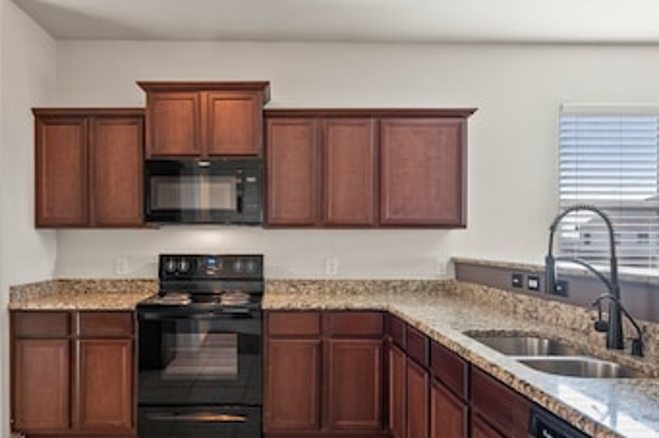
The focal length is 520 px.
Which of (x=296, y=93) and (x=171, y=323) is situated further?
(x=296, y=93)

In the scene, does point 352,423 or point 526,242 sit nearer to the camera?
point 352,423

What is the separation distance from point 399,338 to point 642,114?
2.82 metres

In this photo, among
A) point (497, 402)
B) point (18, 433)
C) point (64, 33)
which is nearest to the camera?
point (497, 402)

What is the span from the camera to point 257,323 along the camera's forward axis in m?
3.26

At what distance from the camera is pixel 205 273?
12.5 feet

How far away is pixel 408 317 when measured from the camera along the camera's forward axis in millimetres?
2869

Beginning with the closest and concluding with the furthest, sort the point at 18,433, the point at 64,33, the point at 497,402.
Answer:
the point at 497,402, the point at 18,433, the point at 64,33

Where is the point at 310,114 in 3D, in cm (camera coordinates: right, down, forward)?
(-16, -73, 369)

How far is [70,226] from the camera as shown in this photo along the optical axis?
349 cm

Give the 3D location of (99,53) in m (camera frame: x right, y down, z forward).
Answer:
(-1.79, -1.27, 3.86)

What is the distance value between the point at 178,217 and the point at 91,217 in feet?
2.07

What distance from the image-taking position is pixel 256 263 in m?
3.87

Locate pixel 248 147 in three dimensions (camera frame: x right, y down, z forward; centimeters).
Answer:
(-58, -49, 355)

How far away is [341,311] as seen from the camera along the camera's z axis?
3373mm

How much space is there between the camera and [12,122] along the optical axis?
10.5 ft

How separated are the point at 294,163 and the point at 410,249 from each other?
3.76ft

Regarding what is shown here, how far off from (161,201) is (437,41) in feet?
8.00

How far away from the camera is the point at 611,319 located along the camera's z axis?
2046mm

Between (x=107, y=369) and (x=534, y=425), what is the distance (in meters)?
2.64

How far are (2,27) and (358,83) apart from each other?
249 cm

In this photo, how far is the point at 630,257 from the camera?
4.35m
